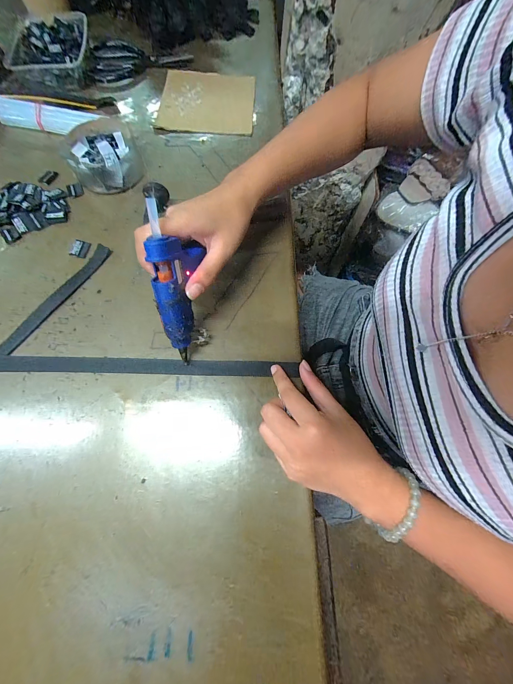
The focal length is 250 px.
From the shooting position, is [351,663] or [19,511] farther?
[351,663]

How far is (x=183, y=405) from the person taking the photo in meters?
0.262

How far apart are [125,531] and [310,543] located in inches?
6.39

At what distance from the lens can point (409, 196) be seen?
24.24 inches

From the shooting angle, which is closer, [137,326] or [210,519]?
[210,519]

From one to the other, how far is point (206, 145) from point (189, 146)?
1.16 inches

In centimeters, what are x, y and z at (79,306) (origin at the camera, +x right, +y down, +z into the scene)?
(-20.8, -4.2, 29.5)

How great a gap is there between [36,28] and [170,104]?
0.312 meters

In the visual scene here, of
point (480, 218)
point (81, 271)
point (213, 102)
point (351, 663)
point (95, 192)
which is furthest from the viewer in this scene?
point (351, 663)

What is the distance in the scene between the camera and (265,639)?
20.8 cm

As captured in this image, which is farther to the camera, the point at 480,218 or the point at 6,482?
the point at 6,482

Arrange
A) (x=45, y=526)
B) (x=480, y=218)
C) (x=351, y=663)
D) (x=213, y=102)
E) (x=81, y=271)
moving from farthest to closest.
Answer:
(x=351, y=663)
(x=213, y=102)
(x=81, y=271)
(x=45, y=526)
(x=480, y=218)

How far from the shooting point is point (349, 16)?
321 mm

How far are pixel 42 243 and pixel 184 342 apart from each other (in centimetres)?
25.5

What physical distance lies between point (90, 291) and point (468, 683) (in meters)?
1.475

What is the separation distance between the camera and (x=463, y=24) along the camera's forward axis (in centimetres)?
18.0

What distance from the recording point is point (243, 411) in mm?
262

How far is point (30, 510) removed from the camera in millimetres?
229

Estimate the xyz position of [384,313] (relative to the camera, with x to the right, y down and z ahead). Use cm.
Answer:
(11.9, -2.7, 23.7)

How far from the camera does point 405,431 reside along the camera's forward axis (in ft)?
0.705

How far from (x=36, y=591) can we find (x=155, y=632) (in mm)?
103

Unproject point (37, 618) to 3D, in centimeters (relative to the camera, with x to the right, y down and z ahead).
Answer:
(-17.4, 21.9, 20.5)

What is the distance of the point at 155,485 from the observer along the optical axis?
0.776 ft
